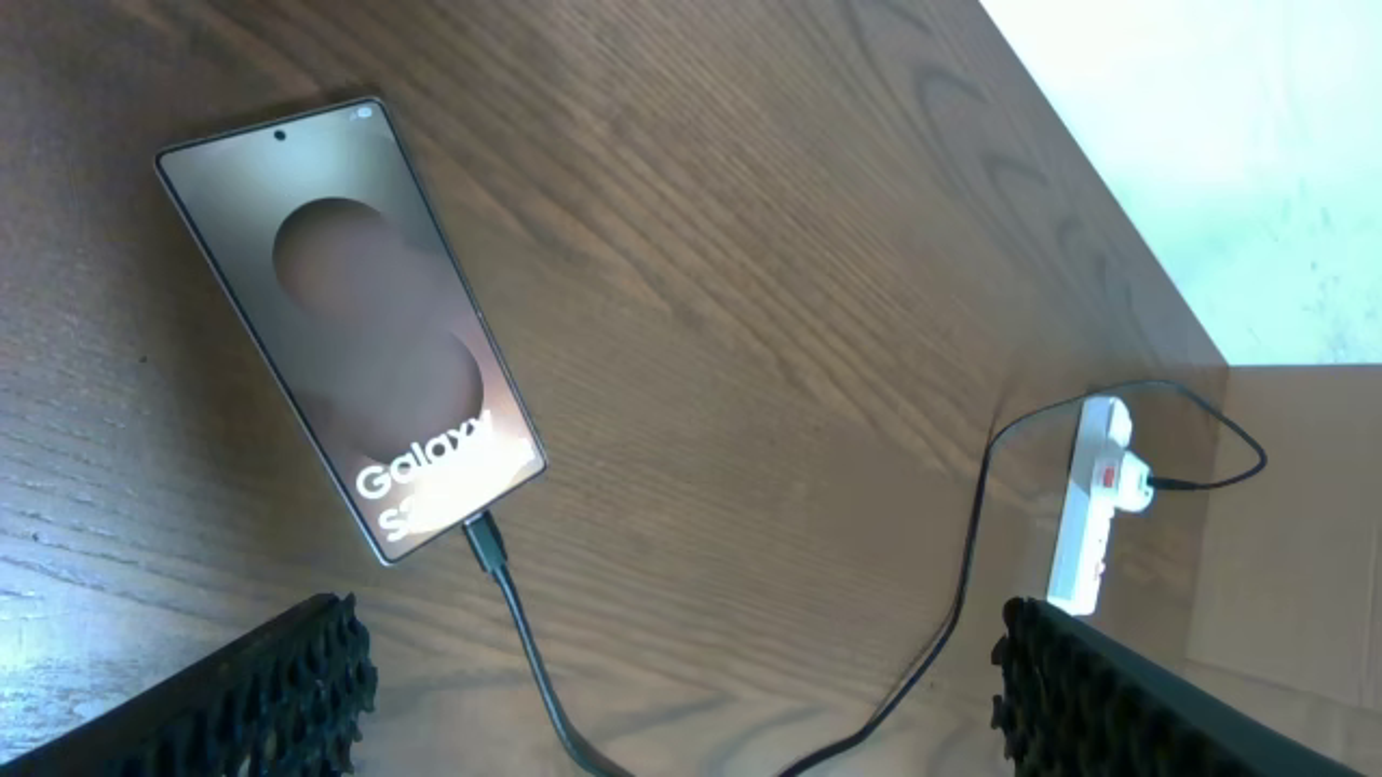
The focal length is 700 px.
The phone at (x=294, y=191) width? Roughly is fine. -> The phone at (x=294, y=191): about 8 cm.
